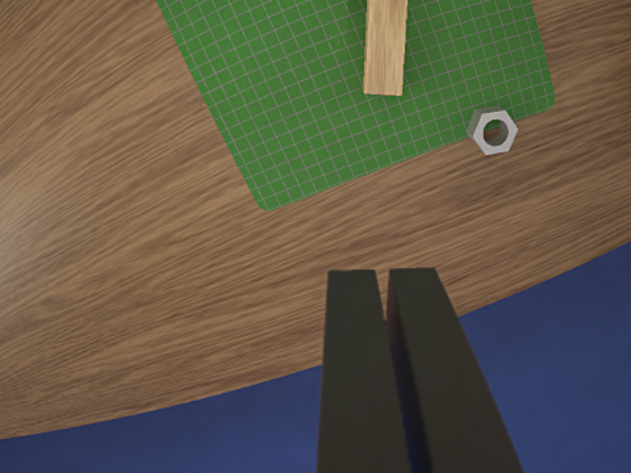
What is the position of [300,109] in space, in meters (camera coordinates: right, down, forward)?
(-0.011, -0.093, 0.302)

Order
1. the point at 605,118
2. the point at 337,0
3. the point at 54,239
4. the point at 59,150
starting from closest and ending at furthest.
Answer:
the point at 337,0 → the point at 605,118 → the point at 59,150 → the point at 54,239

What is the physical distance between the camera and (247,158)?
0.32 meters

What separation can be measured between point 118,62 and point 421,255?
295mm

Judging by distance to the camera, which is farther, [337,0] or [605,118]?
[605,118]

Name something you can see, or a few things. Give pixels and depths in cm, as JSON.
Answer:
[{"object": "nut", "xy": [502, 135], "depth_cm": 29.7}, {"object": "block", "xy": [384, 46], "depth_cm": 26.3}]

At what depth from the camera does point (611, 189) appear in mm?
323

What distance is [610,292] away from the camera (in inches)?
20.43

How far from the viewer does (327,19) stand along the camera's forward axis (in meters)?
0.27

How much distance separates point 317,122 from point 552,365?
43.5 centimetres

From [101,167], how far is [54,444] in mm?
865

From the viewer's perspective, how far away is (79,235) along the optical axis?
0.36 metres

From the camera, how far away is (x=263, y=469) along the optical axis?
55.2 cm

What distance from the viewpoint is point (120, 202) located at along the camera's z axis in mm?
343

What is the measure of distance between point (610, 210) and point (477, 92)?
18.2 cm

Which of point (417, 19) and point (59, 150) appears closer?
point (417, 19)

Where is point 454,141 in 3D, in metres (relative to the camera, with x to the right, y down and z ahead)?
(0.106, -0.073, 0.310)

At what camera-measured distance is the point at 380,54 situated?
0.27 meters
